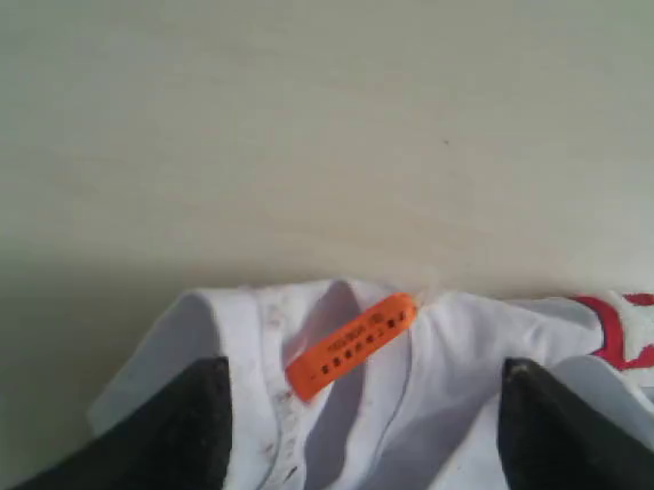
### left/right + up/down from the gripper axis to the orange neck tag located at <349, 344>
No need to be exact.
Left by 1 centimetre; down by 3 centimetres.

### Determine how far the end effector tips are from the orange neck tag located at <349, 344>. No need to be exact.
~8 centimetres.

